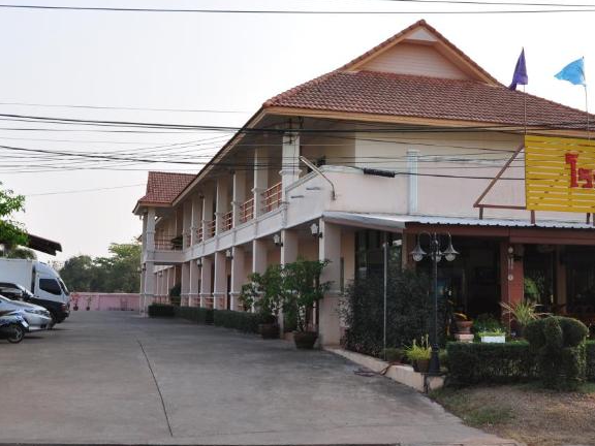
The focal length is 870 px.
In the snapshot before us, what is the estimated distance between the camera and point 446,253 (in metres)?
15.8

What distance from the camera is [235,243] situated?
34.4 metres

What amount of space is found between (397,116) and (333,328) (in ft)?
20.1

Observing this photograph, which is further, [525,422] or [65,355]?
[65,355]

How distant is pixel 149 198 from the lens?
56101 millimetres

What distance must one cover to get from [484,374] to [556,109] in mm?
15870

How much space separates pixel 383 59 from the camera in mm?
28208

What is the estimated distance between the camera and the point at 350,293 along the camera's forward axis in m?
20.3

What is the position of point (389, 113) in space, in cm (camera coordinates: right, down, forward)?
(256, -305, 2403)

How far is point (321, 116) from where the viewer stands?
2377 centimetres

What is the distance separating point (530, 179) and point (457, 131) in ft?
13.5

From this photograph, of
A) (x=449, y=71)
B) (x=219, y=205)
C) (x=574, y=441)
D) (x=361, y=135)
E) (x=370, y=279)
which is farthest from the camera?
(x=219, y=205)

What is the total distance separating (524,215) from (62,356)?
12.5 m

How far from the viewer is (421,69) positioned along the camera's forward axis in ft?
94.1

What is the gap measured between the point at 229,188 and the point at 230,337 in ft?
38.8

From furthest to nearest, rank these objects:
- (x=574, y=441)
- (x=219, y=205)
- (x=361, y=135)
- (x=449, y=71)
(x=219, y=205)
(x=449, y=71)
(x=361, y=135)
(x=574, y=441)

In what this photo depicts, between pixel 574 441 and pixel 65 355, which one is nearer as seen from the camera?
pixel 574 441

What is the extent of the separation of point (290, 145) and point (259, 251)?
6.25m

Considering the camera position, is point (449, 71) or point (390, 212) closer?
point (390, 212)

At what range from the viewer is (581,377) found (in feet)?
46.5

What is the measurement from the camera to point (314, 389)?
51.6ft

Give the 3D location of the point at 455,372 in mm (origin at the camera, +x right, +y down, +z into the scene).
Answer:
(2683, 2536, 14973)

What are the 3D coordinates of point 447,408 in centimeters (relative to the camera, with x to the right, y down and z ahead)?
(242, 298, 1421)
